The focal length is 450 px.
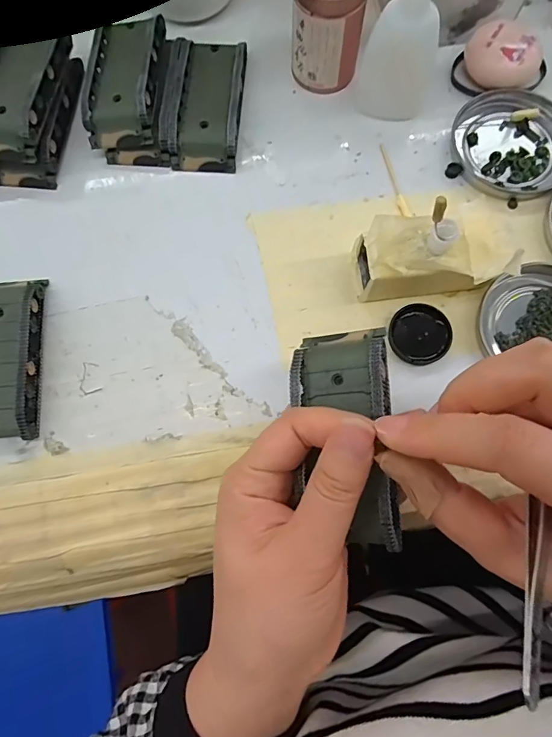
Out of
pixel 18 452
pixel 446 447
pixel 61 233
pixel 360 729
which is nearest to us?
pixel 446 447

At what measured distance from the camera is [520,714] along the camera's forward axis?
18.8cm

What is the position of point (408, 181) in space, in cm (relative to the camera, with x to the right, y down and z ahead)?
(8.8, -12.3, 29.5)

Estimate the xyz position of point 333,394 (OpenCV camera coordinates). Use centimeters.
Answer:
(2.7, 1.2, 20.9)

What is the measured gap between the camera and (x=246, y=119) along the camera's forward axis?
0.309 meters

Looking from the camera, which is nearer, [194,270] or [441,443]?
[441,443]

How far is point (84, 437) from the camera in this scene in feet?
0.836

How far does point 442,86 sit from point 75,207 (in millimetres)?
265

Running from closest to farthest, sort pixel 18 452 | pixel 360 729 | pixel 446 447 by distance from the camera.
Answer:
pixel 446 447
pixel 360 729
pixel 18 452

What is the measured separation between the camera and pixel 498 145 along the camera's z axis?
0.975 ft

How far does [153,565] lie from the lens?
0.779 ft

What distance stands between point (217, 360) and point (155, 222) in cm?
10.2

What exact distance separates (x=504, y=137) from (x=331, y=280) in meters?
0.157

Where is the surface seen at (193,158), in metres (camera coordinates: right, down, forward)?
(-0.054, -0.138, 0.294)

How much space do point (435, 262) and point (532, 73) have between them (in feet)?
0.575

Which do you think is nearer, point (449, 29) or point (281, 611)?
point (281, 611)

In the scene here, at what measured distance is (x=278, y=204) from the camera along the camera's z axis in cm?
29.2

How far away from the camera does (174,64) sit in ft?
0.980

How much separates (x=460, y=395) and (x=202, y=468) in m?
0.146

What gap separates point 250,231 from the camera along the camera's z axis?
0.287 m

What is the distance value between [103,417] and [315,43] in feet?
0.864

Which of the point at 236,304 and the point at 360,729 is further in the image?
the point at 236,304

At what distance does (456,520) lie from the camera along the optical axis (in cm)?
16.1
